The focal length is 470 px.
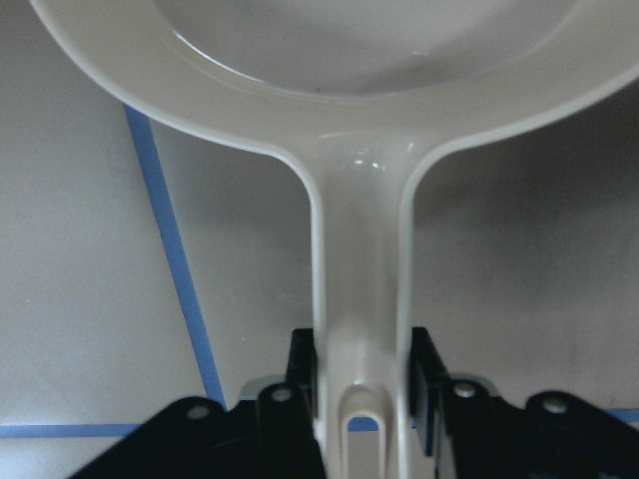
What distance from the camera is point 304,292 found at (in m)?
0.227

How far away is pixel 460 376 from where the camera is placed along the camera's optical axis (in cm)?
11.9

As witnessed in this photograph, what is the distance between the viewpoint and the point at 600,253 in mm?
207

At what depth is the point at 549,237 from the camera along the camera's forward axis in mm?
206

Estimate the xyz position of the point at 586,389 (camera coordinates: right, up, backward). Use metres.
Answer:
(0.130, -0.076, -0.234)

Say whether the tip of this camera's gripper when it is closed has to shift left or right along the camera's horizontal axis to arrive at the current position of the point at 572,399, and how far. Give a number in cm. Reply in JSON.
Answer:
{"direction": "right", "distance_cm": 4.3}

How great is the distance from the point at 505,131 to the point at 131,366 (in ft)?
0.732

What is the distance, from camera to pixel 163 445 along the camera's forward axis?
9.1 centimetres

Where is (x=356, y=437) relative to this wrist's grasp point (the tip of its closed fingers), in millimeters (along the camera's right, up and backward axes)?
(4, -68, -90)

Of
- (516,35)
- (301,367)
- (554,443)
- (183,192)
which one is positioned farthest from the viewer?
(183,192)

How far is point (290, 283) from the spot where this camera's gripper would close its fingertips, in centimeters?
7.4

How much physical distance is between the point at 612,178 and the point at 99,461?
205 millimetres

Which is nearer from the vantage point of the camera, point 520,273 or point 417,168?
point 417,168

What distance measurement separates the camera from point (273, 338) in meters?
0.238

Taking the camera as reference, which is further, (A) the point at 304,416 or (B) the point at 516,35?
(B) the point at 516,35

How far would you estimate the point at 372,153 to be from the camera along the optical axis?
153mm

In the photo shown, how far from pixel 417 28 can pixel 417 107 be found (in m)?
0.030

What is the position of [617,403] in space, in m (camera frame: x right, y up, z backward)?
(0.147, -0.084, -0.235)

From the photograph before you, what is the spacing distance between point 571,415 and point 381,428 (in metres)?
0.066

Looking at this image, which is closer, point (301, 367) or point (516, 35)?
point (301, 367)

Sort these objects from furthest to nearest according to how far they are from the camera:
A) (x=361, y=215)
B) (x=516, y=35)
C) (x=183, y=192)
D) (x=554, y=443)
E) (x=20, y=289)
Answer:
(x=20, y=289)
(x=183, y=192)
(x=516, y=35)
(x=361, y=215)
(x=554, y=443)

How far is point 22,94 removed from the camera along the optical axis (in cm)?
20.3

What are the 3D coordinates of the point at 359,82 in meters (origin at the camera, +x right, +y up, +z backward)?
(0.013, 0.062, -0.185)

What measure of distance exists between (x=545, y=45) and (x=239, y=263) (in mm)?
157

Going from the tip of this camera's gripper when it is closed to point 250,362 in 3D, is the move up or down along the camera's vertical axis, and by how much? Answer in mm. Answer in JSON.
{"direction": "down", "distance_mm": 27}

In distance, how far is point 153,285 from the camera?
0.233 meters

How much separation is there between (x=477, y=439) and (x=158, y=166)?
177mm
